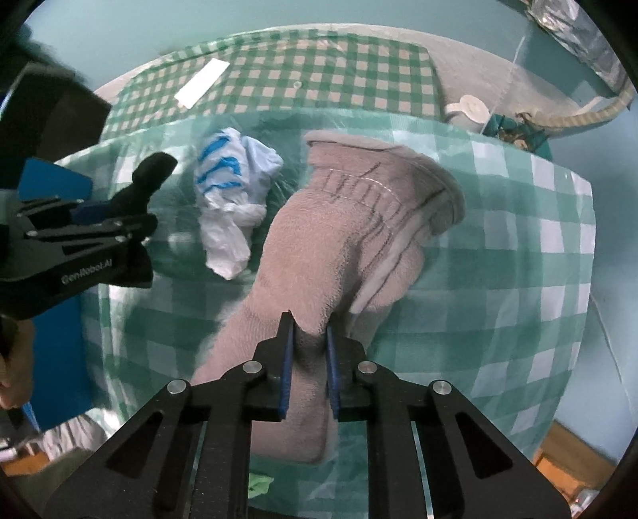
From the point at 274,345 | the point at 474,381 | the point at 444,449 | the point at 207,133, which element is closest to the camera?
the point at 444,449

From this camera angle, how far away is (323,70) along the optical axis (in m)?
0.521

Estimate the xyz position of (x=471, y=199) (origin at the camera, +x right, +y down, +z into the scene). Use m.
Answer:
(0.120, -0.043, 0.150)

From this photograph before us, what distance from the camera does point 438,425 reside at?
4.9 centimetres

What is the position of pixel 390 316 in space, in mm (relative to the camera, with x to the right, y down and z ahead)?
(54, 39, 154)

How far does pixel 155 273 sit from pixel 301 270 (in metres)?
0.149

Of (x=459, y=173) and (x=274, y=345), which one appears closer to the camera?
(x=274, y=345)

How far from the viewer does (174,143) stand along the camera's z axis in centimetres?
18.5

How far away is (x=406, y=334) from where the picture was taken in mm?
152

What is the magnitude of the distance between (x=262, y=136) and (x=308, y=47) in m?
0.617

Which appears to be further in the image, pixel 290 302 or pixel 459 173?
pixel 459 173

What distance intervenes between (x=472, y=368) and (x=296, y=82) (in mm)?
683

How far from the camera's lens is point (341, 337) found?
92 millimetres

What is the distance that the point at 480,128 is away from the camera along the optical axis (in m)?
0.581

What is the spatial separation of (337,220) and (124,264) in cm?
14.6

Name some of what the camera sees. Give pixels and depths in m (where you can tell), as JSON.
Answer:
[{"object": "green scrap", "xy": [259, 485]}, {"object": "beige fleece sock", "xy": [347, 240], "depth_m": 0.099}, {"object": "black sock", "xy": [150, 176], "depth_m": 0.143}]

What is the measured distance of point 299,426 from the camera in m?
0.123

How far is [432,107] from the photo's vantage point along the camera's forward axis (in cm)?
46.2
